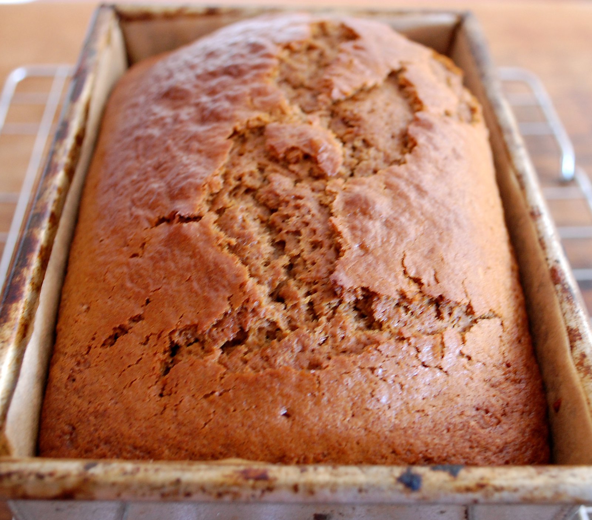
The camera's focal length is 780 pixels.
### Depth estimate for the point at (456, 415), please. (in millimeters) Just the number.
192

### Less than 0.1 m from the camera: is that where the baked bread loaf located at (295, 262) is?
No

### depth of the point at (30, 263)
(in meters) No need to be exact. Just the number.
0.20

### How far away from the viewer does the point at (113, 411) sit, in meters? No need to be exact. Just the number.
0.19

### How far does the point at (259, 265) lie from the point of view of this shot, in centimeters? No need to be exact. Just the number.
20

